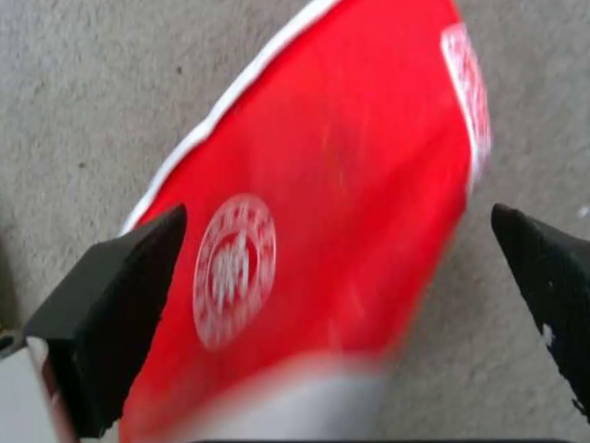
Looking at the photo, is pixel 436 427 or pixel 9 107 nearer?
pixel 436 427

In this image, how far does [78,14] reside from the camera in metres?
0.21

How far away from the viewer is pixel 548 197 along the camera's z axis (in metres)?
0.15

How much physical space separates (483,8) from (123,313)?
177 mm

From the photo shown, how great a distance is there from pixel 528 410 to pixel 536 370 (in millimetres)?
13

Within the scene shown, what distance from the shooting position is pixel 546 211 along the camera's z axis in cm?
14.9

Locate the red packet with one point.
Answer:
(336,183)

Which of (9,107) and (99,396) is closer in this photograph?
(99,396)

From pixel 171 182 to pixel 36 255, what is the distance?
0.289ft

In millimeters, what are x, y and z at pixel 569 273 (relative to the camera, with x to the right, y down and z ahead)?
(69, 10, 85)

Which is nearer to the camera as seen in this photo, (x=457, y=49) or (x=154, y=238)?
(x=154, y=238)

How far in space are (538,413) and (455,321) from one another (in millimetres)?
40

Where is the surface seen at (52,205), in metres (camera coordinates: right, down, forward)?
(-0.139, -0.007, 0.205)

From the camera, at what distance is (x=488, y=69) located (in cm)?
15.9

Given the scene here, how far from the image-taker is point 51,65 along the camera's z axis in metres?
0.21

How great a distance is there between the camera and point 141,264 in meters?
0.10

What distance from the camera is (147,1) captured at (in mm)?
205

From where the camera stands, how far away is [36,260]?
0.20 m
